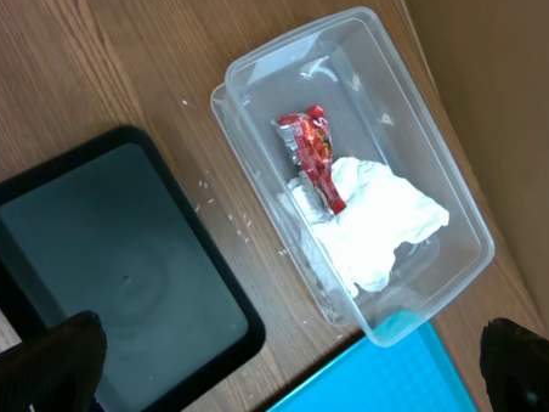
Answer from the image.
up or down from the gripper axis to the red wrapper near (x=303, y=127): down
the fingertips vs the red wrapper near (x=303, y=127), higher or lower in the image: lower
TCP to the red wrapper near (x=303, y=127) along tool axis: 38.7 cm
